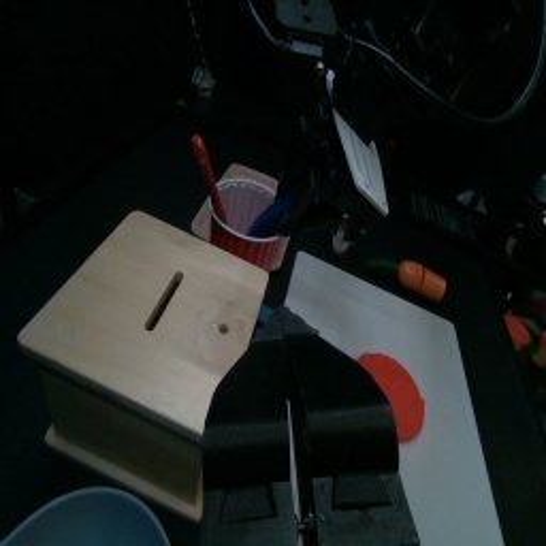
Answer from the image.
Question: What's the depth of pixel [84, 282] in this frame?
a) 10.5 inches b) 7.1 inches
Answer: a

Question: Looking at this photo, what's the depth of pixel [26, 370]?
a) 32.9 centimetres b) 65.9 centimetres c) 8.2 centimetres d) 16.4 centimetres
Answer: a

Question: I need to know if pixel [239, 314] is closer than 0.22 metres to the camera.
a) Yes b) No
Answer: b

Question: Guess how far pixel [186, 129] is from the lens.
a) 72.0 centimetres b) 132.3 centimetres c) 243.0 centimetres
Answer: a

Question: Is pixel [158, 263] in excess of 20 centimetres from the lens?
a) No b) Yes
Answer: b

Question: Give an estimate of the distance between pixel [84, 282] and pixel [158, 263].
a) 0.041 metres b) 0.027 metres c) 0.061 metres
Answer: c

